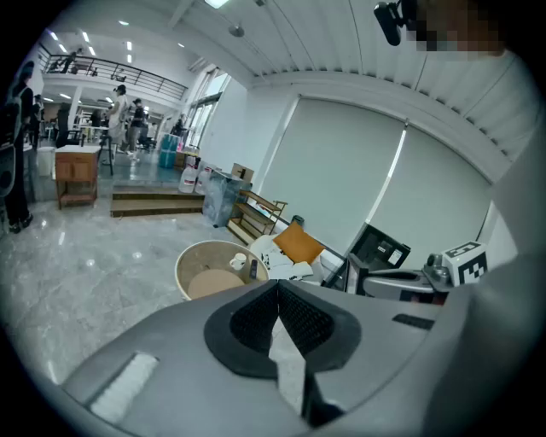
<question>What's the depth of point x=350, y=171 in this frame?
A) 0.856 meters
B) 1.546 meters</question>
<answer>B</answer>
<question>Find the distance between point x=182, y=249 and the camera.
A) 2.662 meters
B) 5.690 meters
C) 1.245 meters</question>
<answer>C</answer>
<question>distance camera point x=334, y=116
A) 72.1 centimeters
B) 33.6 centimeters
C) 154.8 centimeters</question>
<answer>C</answer>
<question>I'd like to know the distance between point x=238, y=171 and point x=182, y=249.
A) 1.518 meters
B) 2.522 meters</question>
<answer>A</answer>
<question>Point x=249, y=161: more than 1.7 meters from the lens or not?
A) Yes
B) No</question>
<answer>A</answer>
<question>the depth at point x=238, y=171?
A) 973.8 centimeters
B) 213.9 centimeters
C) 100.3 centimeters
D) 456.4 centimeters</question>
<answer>B</answer>
